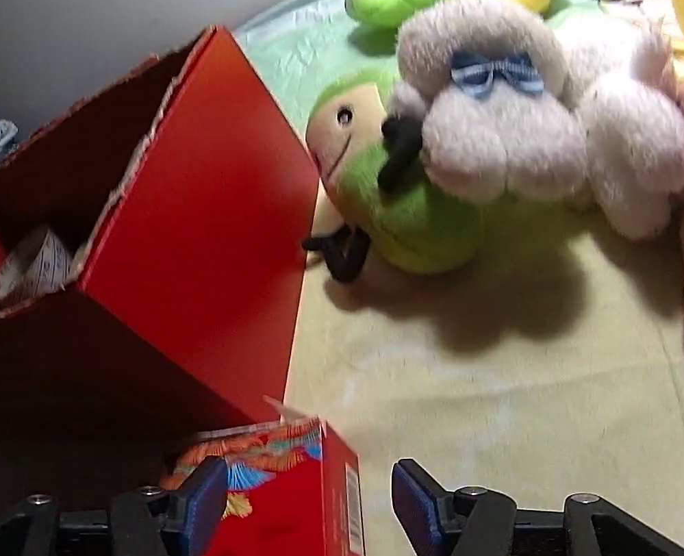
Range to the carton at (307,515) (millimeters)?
roughly 146 mm
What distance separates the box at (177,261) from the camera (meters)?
roughly 0.197 m
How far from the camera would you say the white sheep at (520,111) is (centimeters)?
roughly 19.6 cm
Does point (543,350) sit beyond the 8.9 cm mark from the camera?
yes
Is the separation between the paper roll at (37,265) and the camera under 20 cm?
no
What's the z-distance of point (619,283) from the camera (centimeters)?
roughly 21.0 cm
